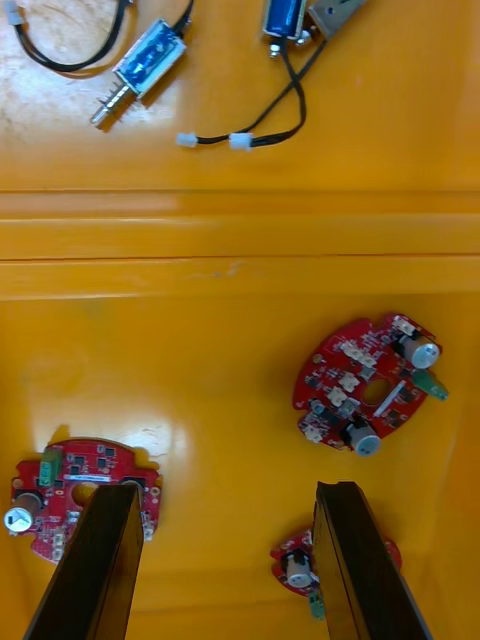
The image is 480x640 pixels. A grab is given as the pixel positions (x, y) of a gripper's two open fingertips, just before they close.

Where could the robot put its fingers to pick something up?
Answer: [[252, 107], [259, 176]]

